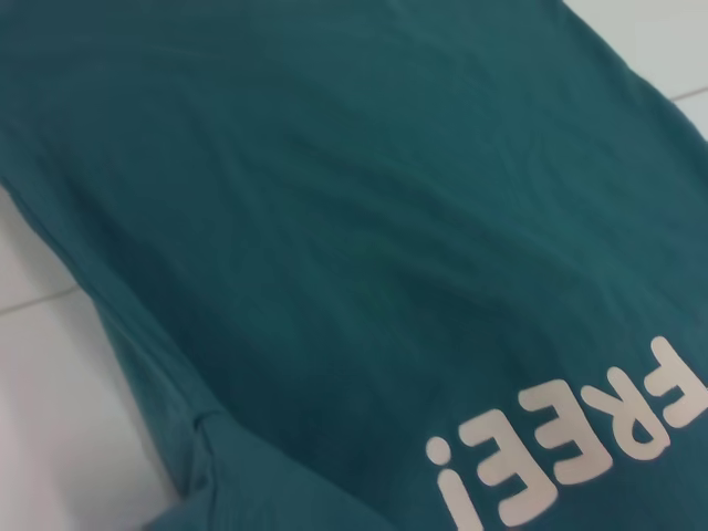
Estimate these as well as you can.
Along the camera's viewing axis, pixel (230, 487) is 31.7 centimeters out.
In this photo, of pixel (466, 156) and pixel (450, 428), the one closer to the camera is pixel (450, 428).
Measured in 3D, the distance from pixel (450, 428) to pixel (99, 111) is 30.8 centimeters.
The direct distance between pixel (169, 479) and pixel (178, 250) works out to 13.6 centimeters.
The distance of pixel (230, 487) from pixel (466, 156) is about 29.0 centimeters.
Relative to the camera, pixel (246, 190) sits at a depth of 43.7 centimeters.
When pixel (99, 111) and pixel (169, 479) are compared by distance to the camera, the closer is pixel (169, 479).
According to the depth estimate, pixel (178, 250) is 40.1 centimeters from the camera.
